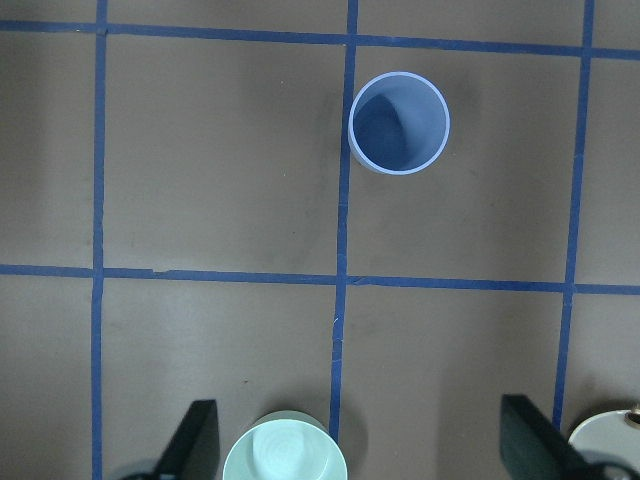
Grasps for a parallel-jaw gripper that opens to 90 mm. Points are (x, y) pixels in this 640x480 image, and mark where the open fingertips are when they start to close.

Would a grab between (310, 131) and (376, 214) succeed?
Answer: No

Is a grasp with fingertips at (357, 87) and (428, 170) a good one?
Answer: Yes

